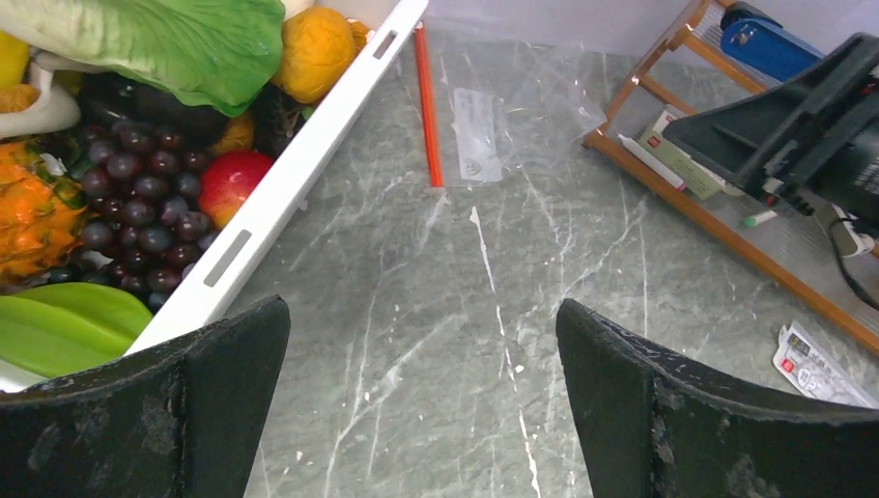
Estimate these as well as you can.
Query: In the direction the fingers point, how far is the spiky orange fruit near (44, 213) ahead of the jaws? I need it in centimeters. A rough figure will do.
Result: The spiky orange fruit near (44, 213): 11 centimeters.
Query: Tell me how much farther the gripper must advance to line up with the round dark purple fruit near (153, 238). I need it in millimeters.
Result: Roughly 114 millimeters ahead of the tips.
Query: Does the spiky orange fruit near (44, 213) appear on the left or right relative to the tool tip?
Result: Left, as far as I can tell.
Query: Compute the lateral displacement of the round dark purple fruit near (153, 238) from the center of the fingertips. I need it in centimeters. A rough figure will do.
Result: Close to 19 centimeters left.
